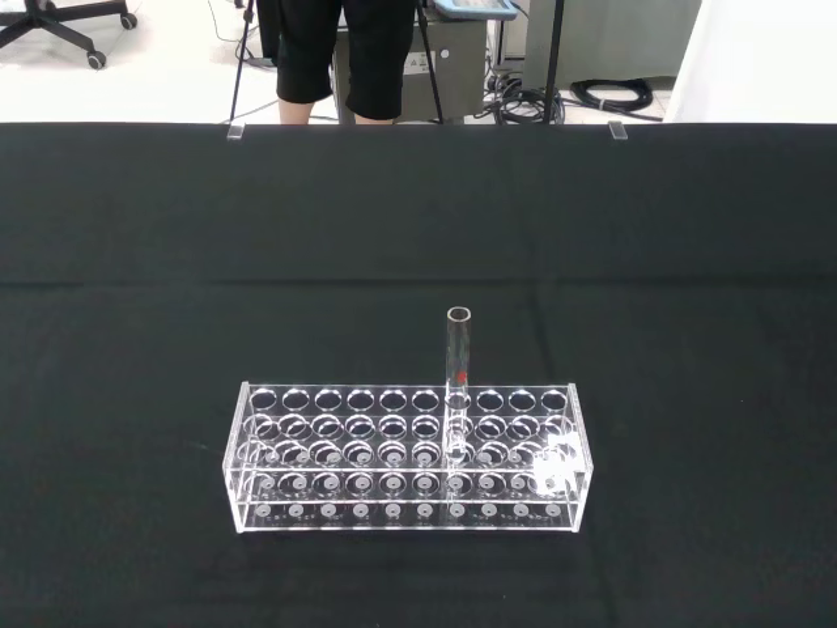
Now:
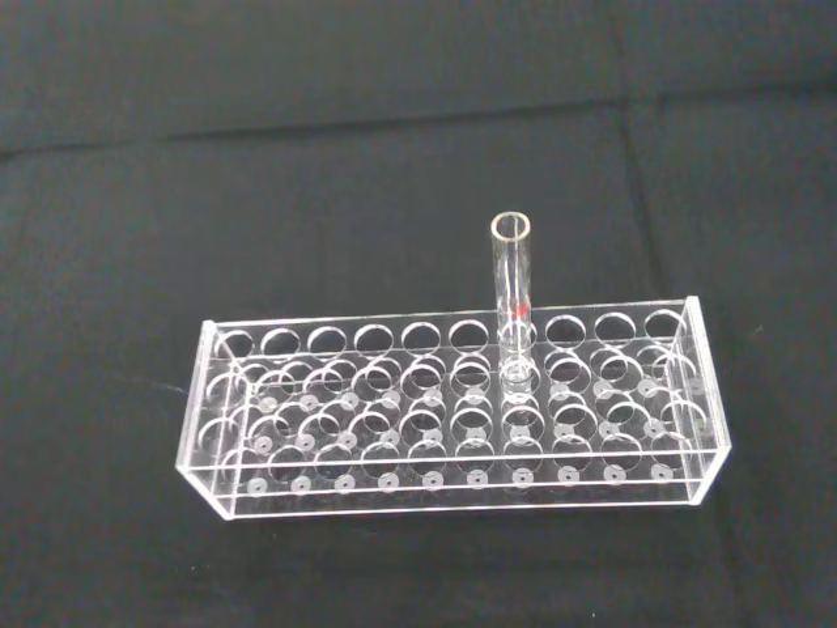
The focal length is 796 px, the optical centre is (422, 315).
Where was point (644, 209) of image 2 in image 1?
[545, 347]
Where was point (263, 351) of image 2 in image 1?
[283, 403]
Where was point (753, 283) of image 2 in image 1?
[618, 397]
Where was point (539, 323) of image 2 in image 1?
[472, 395]
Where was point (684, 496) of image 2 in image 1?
[567, 523]
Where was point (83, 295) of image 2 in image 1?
[131, 379]
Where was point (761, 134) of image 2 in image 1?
[625, 307]
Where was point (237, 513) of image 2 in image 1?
[247, 525]
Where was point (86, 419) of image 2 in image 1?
[131, 461]
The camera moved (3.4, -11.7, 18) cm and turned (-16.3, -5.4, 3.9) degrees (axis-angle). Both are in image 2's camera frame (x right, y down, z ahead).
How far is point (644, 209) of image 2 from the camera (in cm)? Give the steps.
In image 1: (545, 347)
Lens distortion: small
Without the rotation = (545, 347) rotated by (16.3, 5.4, -3.9) degrees = (623, 103)
Parallax in y = 103 - 209 = -106 px
Pixels from centre = 103 - 315 = -212 px
Depth = (focal length * move down - pixels from centre * move ahead) / parallax = (796 * (-11.7) - (-212) * 18) / (-106) = (-9313.2 - (-3816)) / (-106) = -5497.2 / (-106) = 51.9 cm
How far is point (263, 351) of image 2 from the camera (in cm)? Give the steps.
In image 1: (283, 403)
Lens distortion: small
Without the rotation = (283, 403) rotated by (16.3, 5.4, -3.9) degrees = (357, 182)
Parallax in y = 182 - 351 = -169 px
Pixels from centre = 182 - 315 = -133 px
Depth = (focal length * move down - pixels from centre * move ahead) / parallax = (796 * (-11.7) - (-133) * 18) / (-169) = (-9313.2 - (-2394)) / (-169) = -6919.2 / (-169) = 40.9 cm
